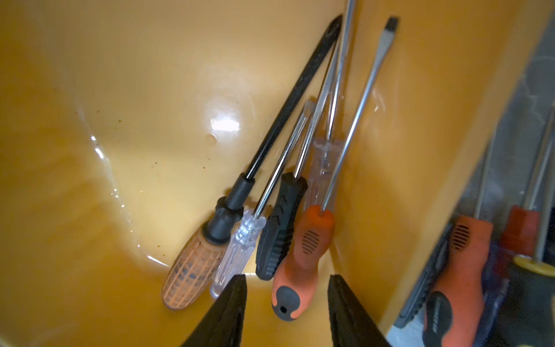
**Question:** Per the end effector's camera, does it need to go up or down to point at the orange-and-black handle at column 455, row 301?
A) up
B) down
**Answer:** B

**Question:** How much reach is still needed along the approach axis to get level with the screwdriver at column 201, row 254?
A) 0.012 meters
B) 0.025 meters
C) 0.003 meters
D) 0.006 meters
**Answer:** B

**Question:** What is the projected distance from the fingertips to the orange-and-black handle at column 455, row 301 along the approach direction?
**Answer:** 0.006 meters

